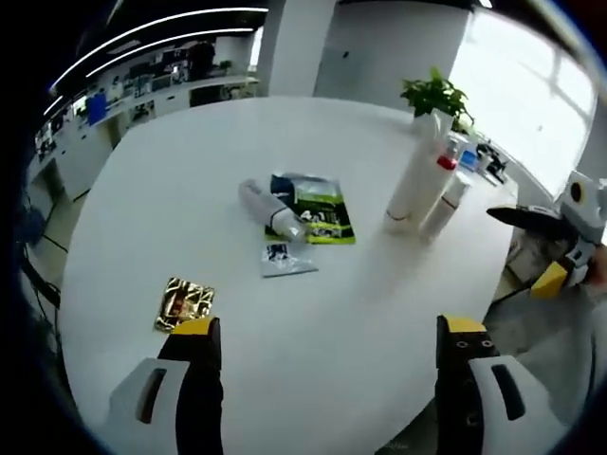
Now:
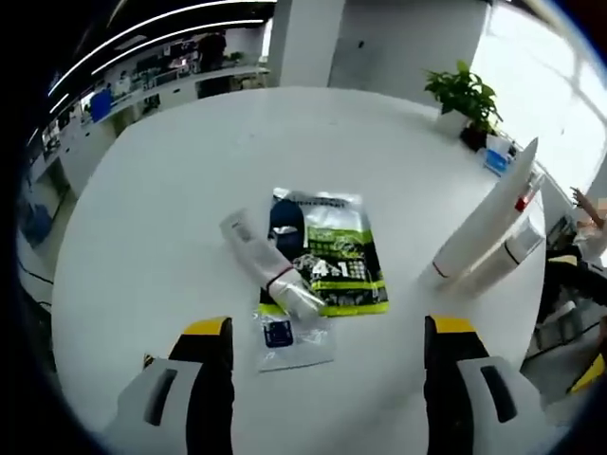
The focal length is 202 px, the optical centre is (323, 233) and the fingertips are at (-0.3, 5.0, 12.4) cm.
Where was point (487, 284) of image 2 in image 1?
[433, 227]
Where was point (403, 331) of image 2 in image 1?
[368, 256]
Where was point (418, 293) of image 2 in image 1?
[379, 233]
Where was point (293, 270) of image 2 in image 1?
[289, 209]
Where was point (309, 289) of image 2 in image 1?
[301, 222]
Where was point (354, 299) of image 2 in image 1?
[330, 233]
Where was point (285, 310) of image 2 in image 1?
[283, 236]
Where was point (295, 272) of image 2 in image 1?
[290, 211]
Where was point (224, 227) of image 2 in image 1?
[240, 188]
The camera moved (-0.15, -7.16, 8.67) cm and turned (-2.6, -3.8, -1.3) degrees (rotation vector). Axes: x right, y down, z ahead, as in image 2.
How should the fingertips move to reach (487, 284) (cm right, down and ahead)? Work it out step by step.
Same point in image 1: (433, 227)
Lens distortion: too large to triangulate
Estimated depth ~ 16.6 cm
Right of the camera ~ 18.5 cm
Down from the camera ~ 5.8 cm
From the fingertips = (right, down, depth) - fingertips = (18.5, 5.8, 16.6) - (-0.3, 5.0, 12.4) = (18.8, 0.8, 4.2) cm
Between the fingers? no
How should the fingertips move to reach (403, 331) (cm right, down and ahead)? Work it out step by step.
Same point in image 1: (368, 256)
Lens distortion: too large to triangulate
Estimated depth ~ 16.3 cm
Right of the camera ~ 7.6 cm
Down from the camera ~ 9.2 cm
From the fingertips = (right, down, depth) - fingertips = (7.6, 9.2, 16.3) - (-0.3, 5.0, 12.4) = (7.9, 4.2, 3.9) cm
Between the fingers? no
